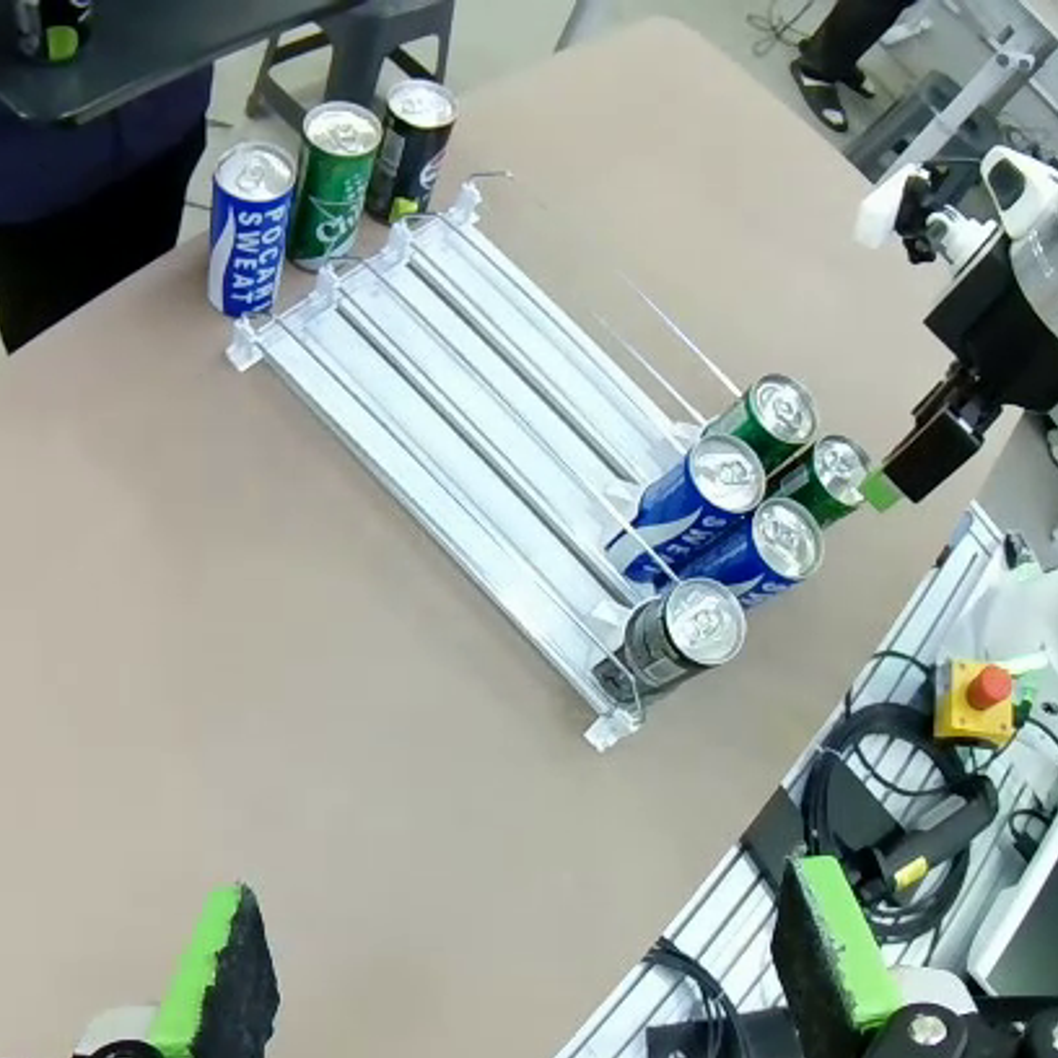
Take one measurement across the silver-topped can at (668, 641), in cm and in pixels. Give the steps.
Physical span ~ 5.0 cm
Edge pixels: (651, 599), (684, 677)
Apparent span = sqrt((684 - 651)**2 + (677 - 599)**2) = 85 px
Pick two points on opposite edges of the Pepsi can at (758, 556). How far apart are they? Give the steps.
Physical span ~ 4.5 cm
Edge pixels: (737, 530), (784, 589)
Apparent span = sqrt((784 - 737)**2 + (589 - 530)**2) = 75 px
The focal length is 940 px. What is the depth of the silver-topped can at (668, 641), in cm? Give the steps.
Depth = focal length * physical span / apparent span = 940 * 5.0 / 85 = 55.3 cm
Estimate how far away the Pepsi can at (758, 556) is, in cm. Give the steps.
Depth = focal length * physical span / apparent span = 940 * 4.5 / 75 = 56.4 cm
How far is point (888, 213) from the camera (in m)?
0.419
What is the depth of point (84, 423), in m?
0.593
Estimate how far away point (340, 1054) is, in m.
0.530
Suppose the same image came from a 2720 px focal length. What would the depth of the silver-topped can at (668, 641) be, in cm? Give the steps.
Depth = focal length * physical span / apparent span = 2720 * 5.0 / 85 = 160.0 cm
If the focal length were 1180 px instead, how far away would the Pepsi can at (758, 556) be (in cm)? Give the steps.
Depth = focal length * physical span / apparent span = 1180 * 4.5 / 75 = 70.8 cm
